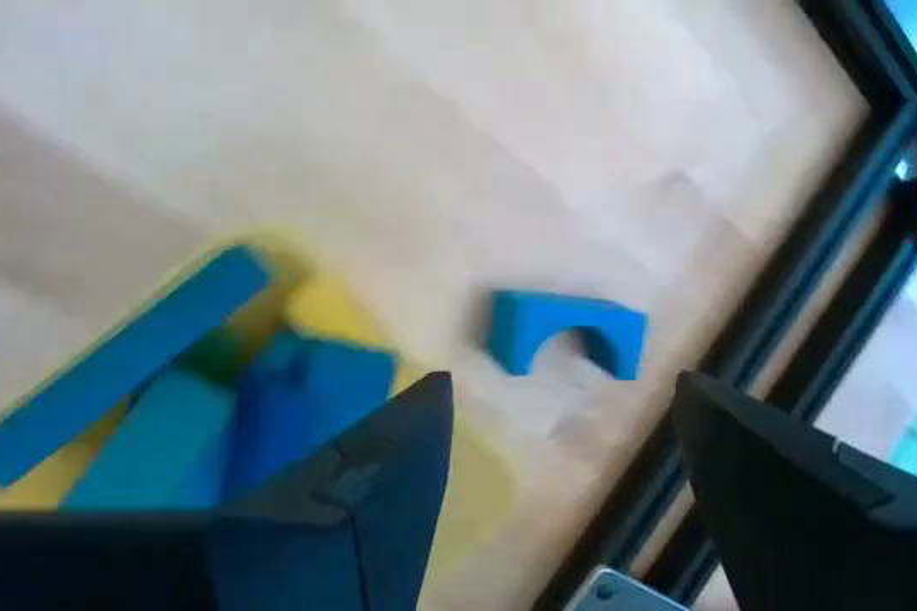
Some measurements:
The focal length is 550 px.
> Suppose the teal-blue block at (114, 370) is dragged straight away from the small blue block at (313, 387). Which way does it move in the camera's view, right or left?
left
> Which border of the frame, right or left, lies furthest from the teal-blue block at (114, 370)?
right
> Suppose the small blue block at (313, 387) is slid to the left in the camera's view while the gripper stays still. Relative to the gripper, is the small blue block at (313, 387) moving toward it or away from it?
away from it
